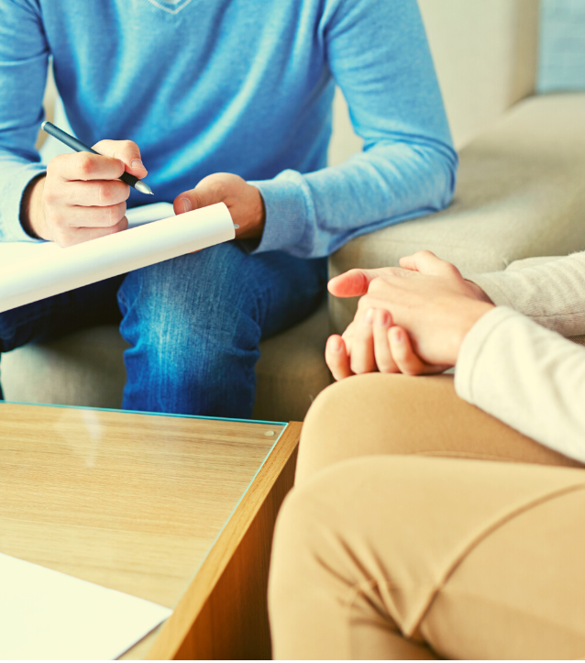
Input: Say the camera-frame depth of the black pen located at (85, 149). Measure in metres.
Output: 0.951 metres.
